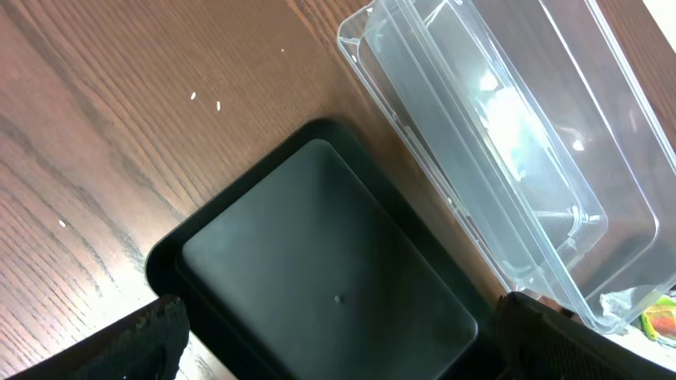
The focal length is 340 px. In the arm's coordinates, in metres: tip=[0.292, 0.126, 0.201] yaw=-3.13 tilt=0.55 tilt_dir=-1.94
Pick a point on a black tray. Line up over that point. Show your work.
Black tray: at (324, 289)
Where the gripper would land: (284, 241)
Offset right in the image ≈ 0.036 m
Offset up in the image ≈ -0.042 m
Image right, in the arm's axes = (cos(yaw), sin(yaw)) = (cos(-3.13), sin(-3.13)) = (-1.000, -0.012)
Image up, in the arm's axes = (-sin(yaw), cos(yaw)) = (0.012, -1.000)
Move = offset right · image right + offset up · image up = 0.036 · (-1.000, -0.012) + (-0.042) · (0.012, -1.000) = (-0.037, 0.042) m
Goal = tip + move = (0.292, 0.126) + (-0.037, 0.042) = (0.255, 0.168) m
Distance to move = √((-0.037)² + 0.042²) = 0.056 m
Lined up already (within 0.02 m)? 0.056 ≥ 0.02, so no
